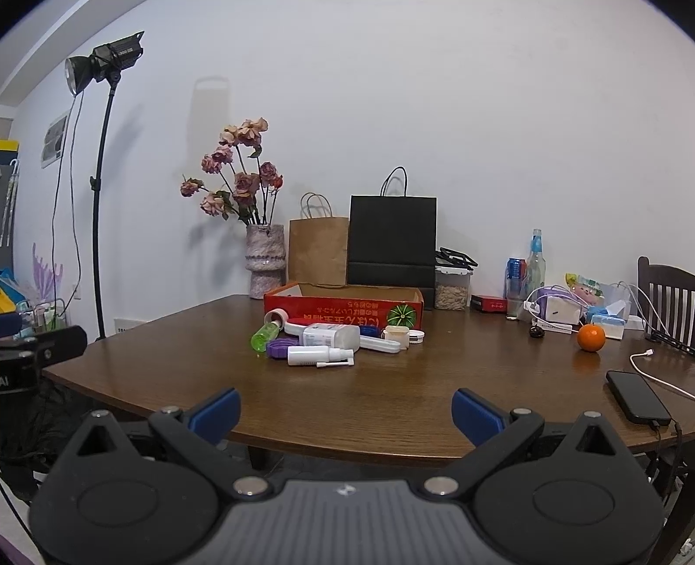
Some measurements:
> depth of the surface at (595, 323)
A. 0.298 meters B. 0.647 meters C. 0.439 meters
B.
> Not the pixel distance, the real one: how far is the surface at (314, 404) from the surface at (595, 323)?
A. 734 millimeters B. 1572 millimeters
A.
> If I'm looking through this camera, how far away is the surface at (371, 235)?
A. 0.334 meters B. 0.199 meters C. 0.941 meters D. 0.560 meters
C.
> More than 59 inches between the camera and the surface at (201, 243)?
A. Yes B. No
B.
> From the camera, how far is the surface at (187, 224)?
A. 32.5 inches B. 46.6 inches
B.
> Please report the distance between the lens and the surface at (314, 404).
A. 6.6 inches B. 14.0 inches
B.
